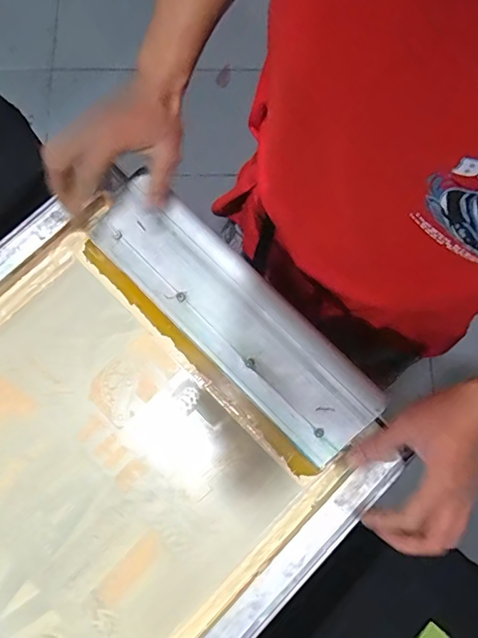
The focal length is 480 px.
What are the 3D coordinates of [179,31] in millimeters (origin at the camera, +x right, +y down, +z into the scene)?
(-55, -267, 451)

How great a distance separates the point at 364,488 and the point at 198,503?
0.167 m

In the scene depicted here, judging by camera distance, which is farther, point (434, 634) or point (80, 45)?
point (80, 45)

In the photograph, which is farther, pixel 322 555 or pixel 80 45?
pixel 80 45

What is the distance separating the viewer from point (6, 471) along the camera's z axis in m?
0.496

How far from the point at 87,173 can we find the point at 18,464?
0.301 metres

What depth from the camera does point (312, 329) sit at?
478 millimetres

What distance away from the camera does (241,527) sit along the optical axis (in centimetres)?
48.7

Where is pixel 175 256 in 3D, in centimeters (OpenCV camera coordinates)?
(-6.6, -6.5, 50.6)

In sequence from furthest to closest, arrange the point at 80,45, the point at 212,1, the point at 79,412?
the point at 80,45, the point at 79,412, the point at 212,1

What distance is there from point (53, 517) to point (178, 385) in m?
0.179

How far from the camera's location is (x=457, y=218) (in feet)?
0.910

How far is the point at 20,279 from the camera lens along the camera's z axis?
53.8 cm

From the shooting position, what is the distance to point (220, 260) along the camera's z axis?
494 mm

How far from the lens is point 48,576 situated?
0.475 metres

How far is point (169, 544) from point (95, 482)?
3.81 inches

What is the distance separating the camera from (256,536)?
486 millimetres

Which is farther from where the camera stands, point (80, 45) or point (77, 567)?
point (80, 45)

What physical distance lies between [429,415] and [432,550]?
0.358ft

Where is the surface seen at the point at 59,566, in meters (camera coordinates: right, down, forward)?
(-0.177, 0.244, 0.477)

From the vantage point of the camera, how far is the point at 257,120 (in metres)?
0.496

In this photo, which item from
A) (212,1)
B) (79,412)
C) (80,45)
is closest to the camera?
(212,1)

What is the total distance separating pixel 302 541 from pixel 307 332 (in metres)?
0.202
